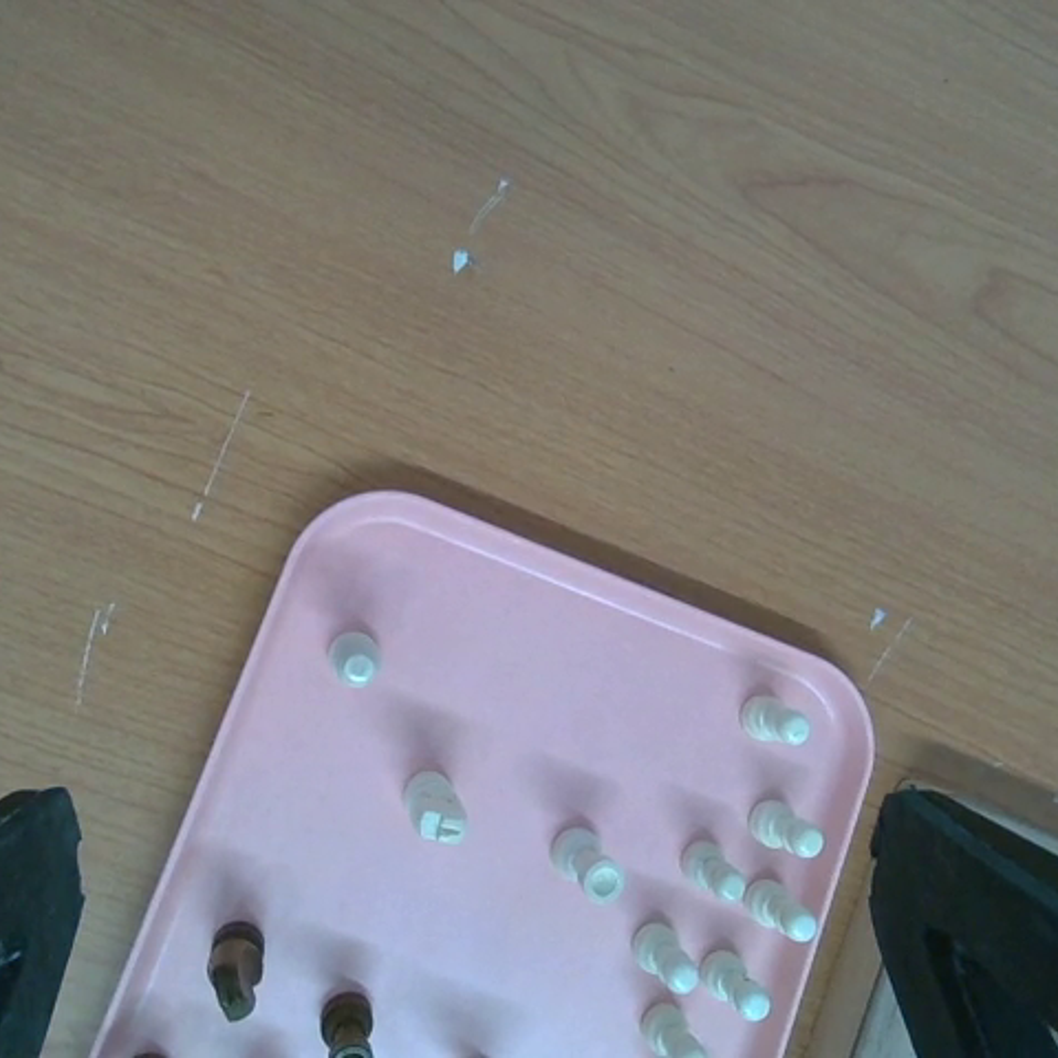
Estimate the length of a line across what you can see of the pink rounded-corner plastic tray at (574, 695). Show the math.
True size ≈ 21.9 cm
Opposite edges: (211, 758), (801, 992)
Size in the image = sqrt((801 - 211)^2 + (992 - 758)^2) = 635 px
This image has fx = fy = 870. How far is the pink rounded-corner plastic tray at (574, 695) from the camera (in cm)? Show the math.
Depth = focal length * true size / size in the image = 870 * 21.9 / 635 = 30.0 cm
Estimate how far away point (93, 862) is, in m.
0.273
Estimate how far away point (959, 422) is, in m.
0.339
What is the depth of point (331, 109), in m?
0.301
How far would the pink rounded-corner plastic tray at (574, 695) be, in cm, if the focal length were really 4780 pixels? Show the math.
Depth = focal length * true size / size in the image = 4780 * 21.9 / 635 = 164.9 cm
